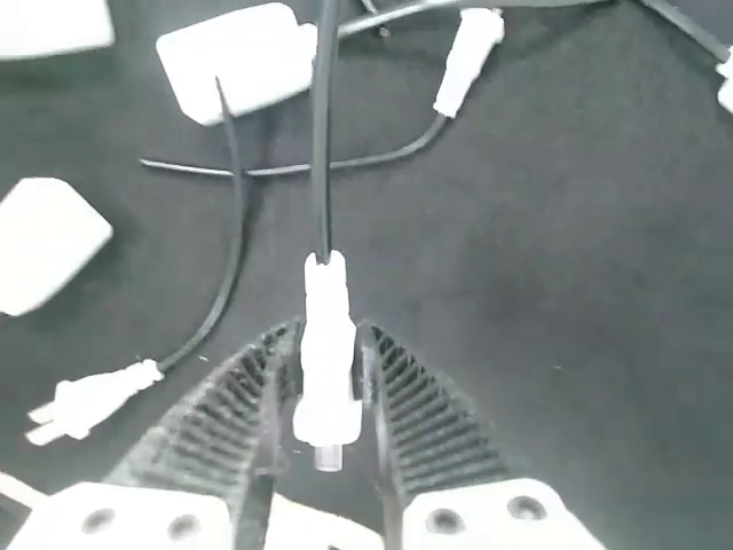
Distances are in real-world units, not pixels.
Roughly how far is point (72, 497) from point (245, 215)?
0.15 metres

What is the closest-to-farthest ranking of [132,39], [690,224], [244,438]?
[244,438] → [132,39] → [690,224]

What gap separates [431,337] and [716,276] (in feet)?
0.42

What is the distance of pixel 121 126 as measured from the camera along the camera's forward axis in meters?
0.21

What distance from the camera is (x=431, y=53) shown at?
210 mm

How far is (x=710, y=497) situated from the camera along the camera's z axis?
24.0cm

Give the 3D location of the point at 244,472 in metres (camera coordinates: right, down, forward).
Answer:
(-0.018, 0.033, 0.082)

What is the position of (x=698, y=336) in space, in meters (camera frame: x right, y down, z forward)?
(0.149, 0.031, 0.231)

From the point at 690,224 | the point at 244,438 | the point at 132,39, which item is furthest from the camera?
the point at 690,224

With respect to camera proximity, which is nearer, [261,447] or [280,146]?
[261,447]

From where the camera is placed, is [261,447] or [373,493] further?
[373,493]

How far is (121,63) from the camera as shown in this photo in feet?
0.67

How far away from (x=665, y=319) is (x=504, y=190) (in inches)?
3.63

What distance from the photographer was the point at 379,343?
120 millimetres

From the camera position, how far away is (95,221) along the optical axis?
0.20 m

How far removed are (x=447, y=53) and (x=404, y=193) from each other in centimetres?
5.8

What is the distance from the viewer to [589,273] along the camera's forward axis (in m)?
0.23

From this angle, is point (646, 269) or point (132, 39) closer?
point (132, 39)

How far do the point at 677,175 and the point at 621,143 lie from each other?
0.03 metres

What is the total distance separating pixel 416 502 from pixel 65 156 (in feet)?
0.64

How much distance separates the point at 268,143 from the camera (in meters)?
0.21

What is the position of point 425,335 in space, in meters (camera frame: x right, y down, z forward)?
(0.028, 0.030, 0.223)

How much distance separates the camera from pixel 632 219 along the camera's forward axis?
22.3 cm
